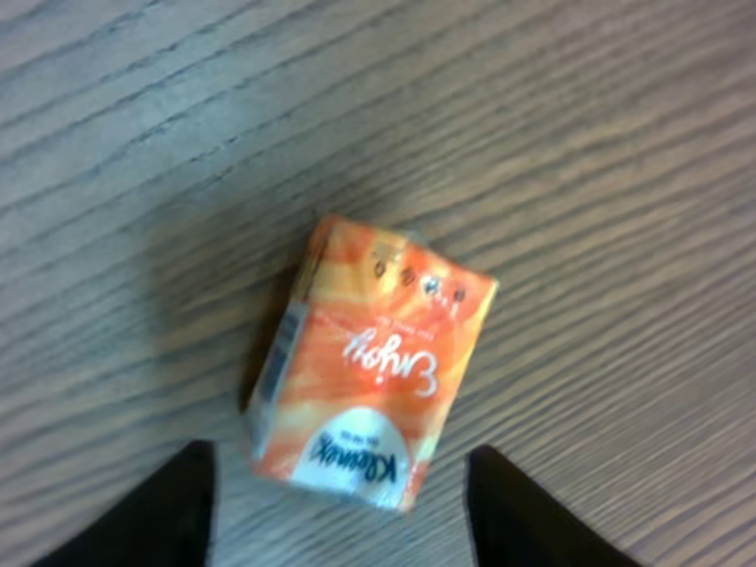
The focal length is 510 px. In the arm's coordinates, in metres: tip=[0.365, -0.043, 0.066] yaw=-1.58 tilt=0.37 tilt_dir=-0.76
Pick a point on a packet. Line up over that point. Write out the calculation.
Packet: at (356, 388)
Where the gripper would land: (303, 381)
Error right in the picture ≈ 0.014 m
Error up in the picture ≈ -0.003 m
Picture right, in the arm's axes = (cos(yaw), sin(yaw)) = (cos(-1.58), sin(-1.58)) = (-0.009, -1.000)
Picture up, in the arm's axes = (-sin(yaw), cos(yaw)) = (1.000, -0.009)
Move = error right * picture right + error up * picture up = 0.014 * (-0.009, -1.000) + (-0.003) * (1.000, -0.009) = (-0.003, -0.014) m
Target = tip + move = (0.365, -0.043) + (-0.003, -0.014) = (0.362, -0.057) m
Length of the move = sqrt((-0.003)^2 + (-0.014)^2) = 0.014 m
Lined up to begin with (within 0.02 m)? 0.014 < 0.02, so yes
